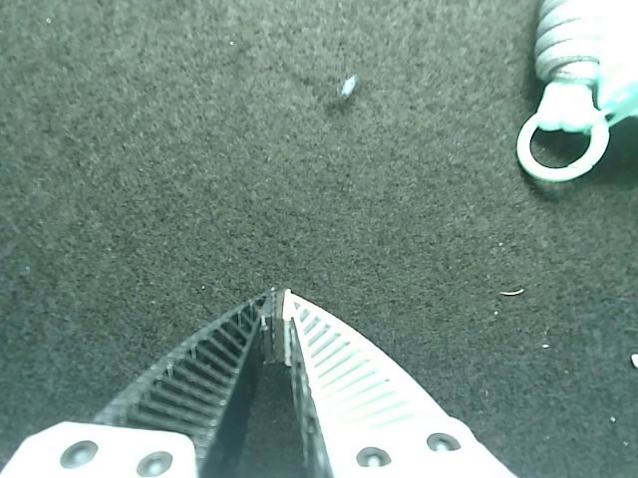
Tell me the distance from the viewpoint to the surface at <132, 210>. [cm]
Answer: 16.4 cm.
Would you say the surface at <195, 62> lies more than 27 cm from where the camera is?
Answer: No.
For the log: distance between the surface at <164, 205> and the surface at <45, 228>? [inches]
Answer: 1.8 in.
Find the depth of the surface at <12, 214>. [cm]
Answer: 16.7 cm.
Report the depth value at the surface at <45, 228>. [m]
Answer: 0.165 m.
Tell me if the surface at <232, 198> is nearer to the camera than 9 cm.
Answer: No.
